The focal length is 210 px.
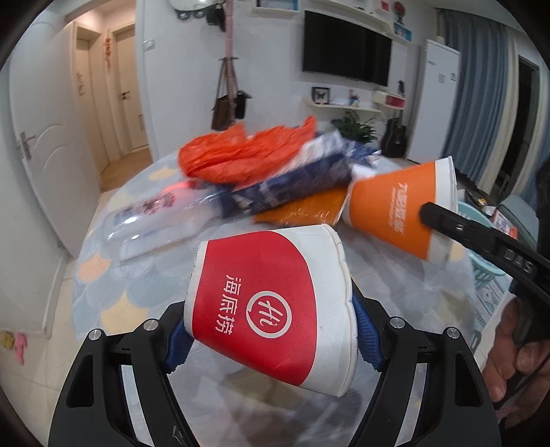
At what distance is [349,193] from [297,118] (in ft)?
6.120

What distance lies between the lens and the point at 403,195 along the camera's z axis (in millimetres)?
152

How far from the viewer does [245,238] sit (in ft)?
0.329

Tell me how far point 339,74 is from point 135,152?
2.931m

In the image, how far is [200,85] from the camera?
4.289ft

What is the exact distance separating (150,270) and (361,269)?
222 millimetres

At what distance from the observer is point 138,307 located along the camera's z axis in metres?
0.162

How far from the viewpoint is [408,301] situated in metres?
0.168

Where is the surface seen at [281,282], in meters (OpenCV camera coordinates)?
(0.003, 0.024, 0.089)

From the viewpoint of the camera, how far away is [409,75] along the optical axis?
169.6cm

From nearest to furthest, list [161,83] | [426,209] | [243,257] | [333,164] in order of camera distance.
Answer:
[243,257]
[426,209]
[333,164]
[161,83]

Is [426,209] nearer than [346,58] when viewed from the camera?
Yes

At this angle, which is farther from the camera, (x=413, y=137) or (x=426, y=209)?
(x=413, y=137)

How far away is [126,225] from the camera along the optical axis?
0.602 ft

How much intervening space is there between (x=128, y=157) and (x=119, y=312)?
10.575ft

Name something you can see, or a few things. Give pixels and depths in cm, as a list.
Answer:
- coat stand (229, 78): 116.7 cm
- floating shelf (347, 107): 174.2 cm
- guitar (394, 136): 215.3 cm
- wall-mounted television (345, 56): 139.5 cm

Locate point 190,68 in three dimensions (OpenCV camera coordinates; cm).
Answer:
(-65.4, -121.7, 118.7)

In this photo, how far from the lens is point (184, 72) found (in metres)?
1.187
